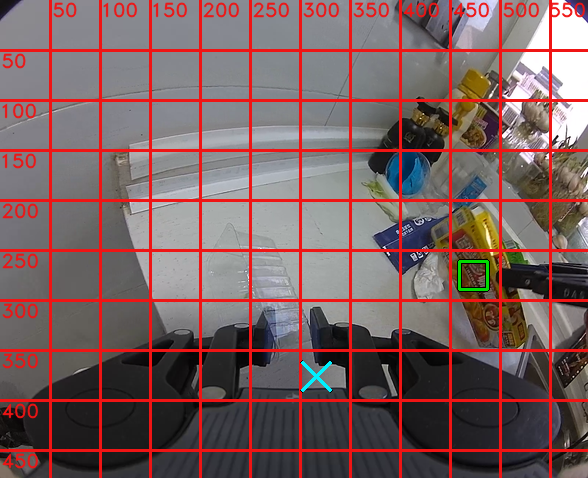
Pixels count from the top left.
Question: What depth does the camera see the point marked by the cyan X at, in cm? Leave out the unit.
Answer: 19.2

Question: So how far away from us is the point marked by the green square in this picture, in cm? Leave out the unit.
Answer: 24.4

